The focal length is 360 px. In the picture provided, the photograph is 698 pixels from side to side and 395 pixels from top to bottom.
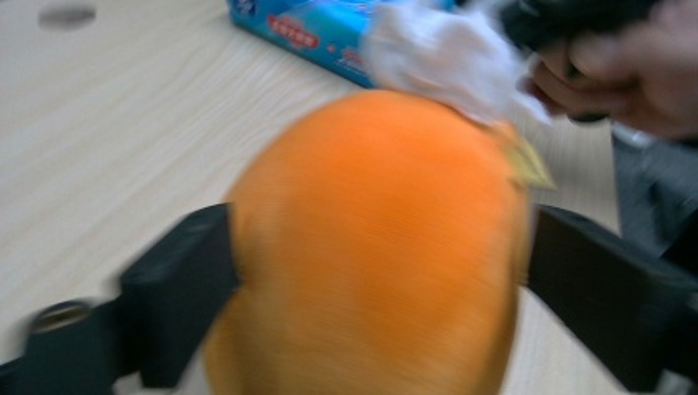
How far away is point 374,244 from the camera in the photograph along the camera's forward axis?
8.3cm

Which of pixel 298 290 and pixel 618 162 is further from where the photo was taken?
pixel 618 162

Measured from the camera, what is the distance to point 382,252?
0.082 metres

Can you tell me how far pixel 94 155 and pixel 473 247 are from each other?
254mm

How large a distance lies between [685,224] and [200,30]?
142.2 cm

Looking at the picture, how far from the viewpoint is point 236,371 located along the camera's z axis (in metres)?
0.093

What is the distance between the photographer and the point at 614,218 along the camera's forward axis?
0.797ft

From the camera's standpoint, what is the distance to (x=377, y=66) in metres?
0.122

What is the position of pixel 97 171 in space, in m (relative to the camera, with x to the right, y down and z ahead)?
(-0.161, -0.017, 0.227)

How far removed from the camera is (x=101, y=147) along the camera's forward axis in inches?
9.51

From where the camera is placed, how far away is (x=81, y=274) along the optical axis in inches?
7.22

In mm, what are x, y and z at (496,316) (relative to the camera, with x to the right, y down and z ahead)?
(36, 29, 87)

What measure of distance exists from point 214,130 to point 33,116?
0.129m

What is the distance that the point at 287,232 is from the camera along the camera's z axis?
8.9 centimetres

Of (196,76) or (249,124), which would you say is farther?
(196,76)

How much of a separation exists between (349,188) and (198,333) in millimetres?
46

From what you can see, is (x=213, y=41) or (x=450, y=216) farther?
(x=213, y=41)
